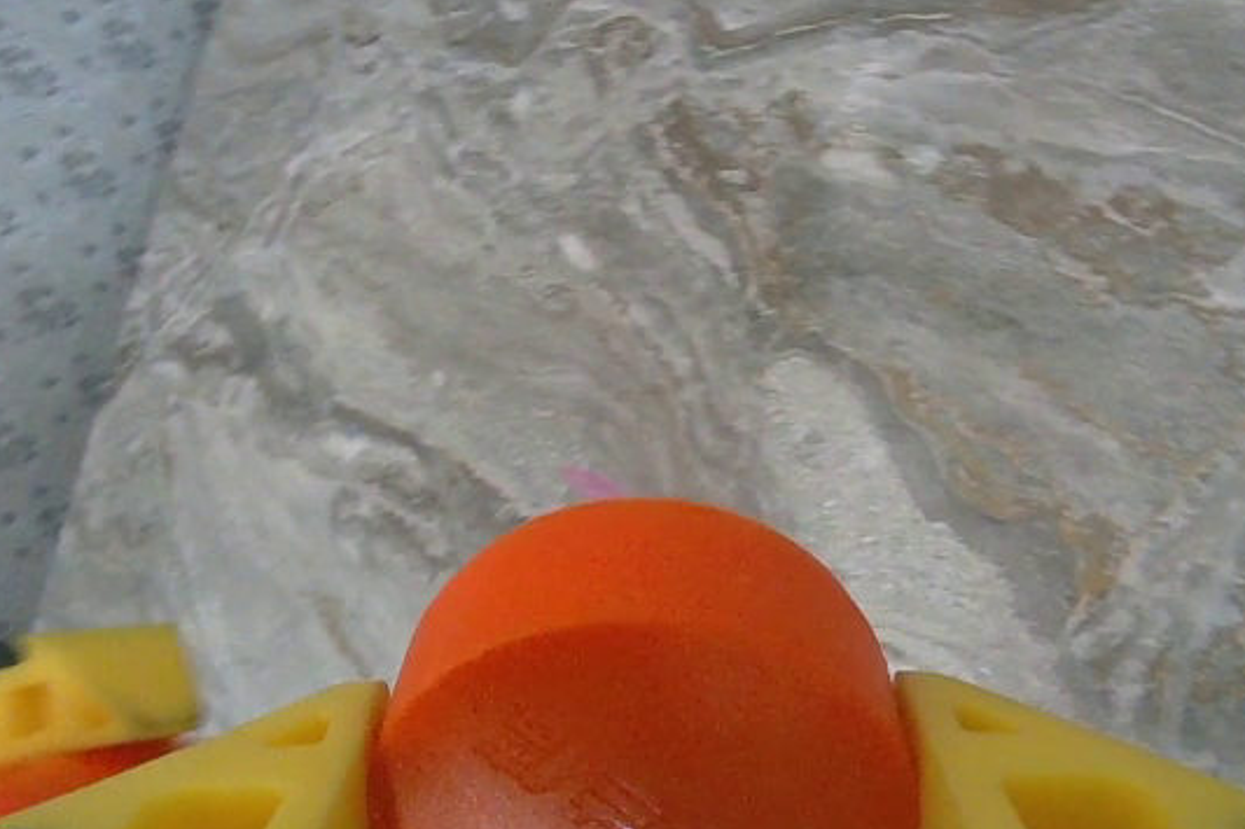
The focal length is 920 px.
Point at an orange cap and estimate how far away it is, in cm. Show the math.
Location: (643, 746)
Edge pixels: (384, 722), (898, 722)
Size in the image = 898 - 384 = 514 px
Physical size: about 4.5 cm
Distance from the camera = focal length * physical size / size in the image = 920 * 4.5 / 514 = 8.1 cm
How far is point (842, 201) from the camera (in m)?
0.424
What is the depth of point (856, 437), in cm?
39.8
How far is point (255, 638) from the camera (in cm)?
57.6
